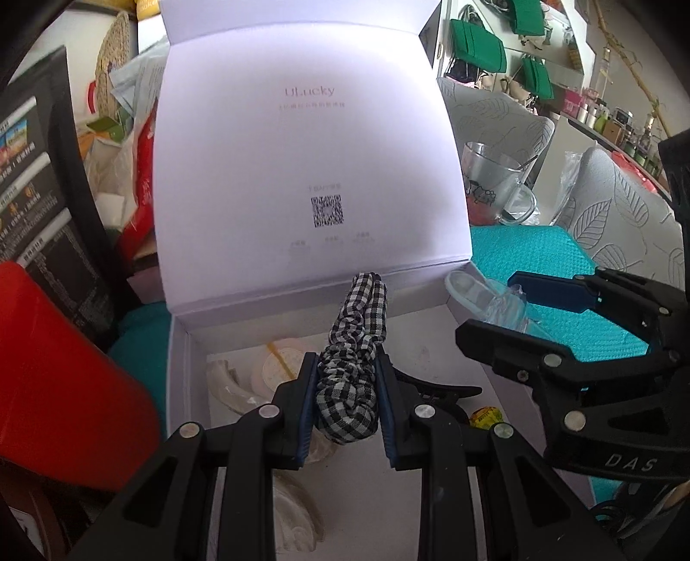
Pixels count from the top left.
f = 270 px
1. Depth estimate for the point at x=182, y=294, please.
Approx. 141 mm.
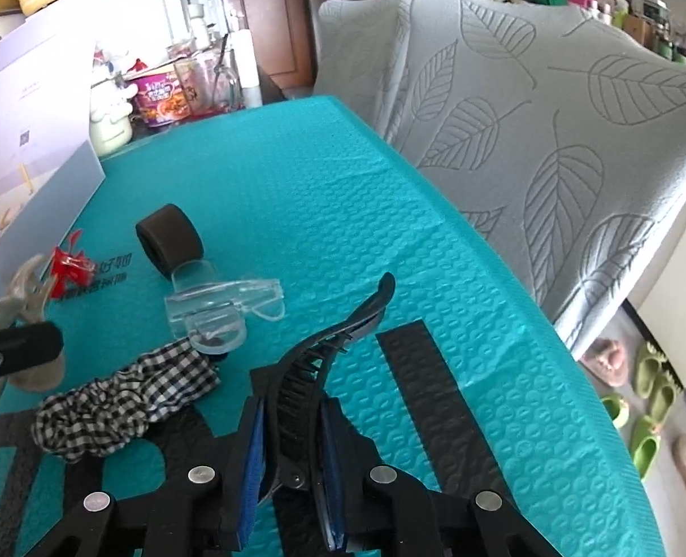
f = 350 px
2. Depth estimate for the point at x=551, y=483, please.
Approx. 99 mm.
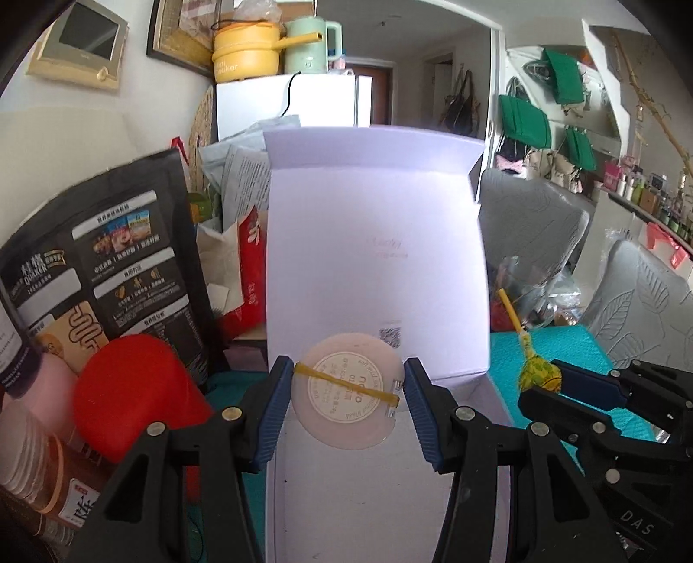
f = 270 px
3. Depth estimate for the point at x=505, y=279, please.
Approx. 338 mm.
